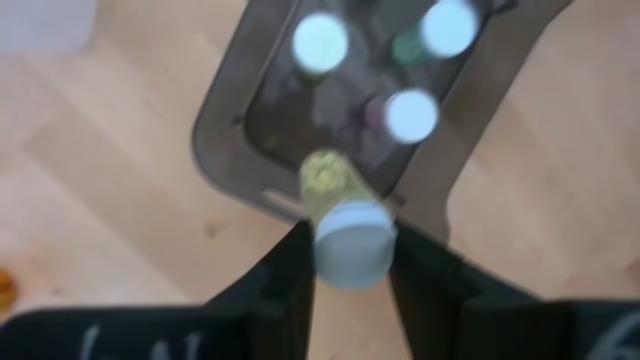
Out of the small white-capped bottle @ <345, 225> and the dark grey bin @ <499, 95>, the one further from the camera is the dark grey bin.
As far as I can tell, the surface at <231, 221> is nine inches from the camera.
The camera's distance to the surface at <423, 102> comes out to seven inches.
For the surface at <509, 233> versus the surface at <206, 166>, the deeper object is the surface at <509, 233>.
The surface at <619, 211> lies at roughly eleven inches from the camera.
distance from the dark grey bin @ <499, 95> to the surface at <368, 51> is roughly four inches
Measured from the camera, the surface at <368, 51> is nine inches away.
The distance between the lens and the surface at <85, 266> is nine inches.
